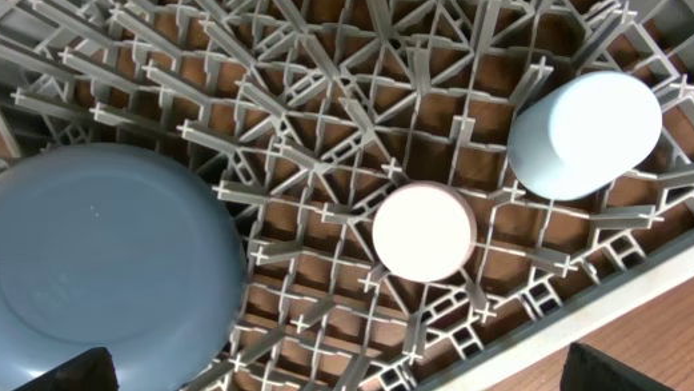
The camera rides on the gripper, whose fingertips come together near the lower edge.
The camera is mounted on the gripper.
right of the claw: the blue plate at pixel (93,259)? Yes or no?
no

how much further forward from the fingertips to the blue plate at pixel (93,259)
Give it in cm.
That'd be 17.7 centimetres.

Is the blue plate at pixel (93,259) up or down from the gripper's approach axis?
Move down.

